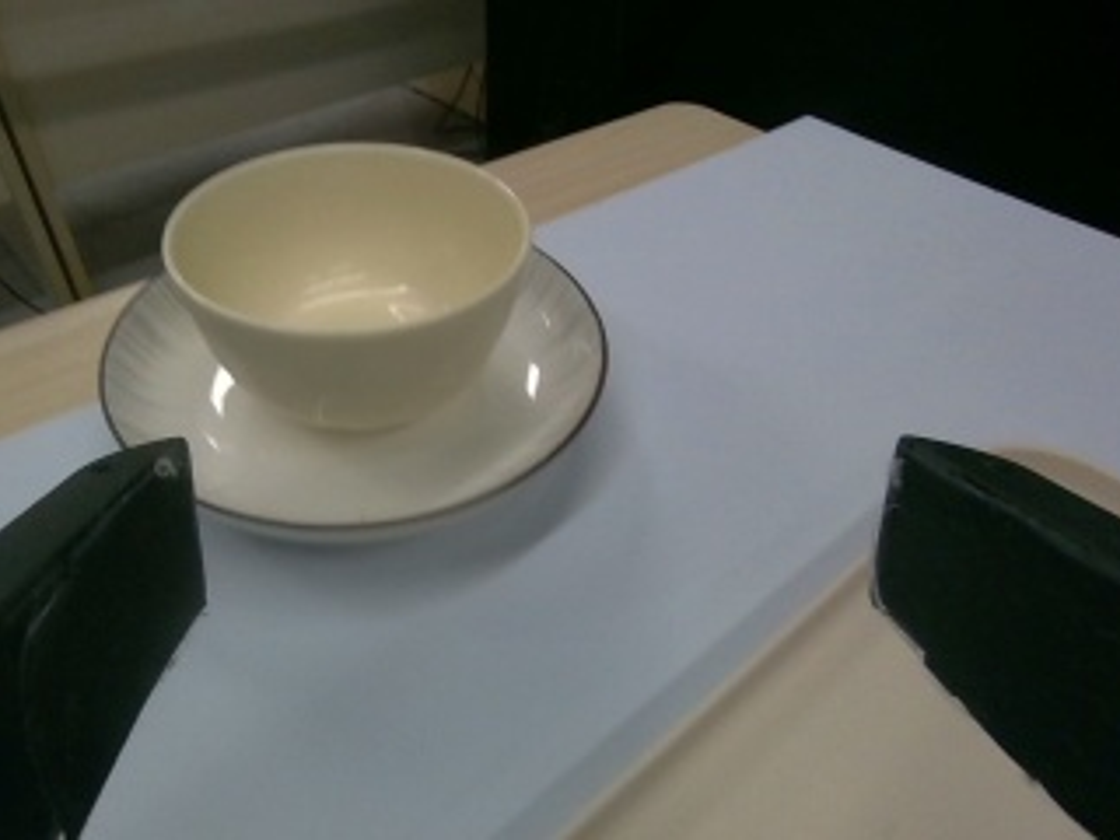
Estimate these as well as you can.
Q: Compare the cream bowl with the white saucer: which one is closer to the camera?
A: The white saucer.
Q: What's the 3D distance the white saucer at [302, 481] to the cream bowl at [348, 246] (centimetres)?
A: 10.4 cm.
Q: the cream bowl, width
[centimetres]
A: 10.0 cm.
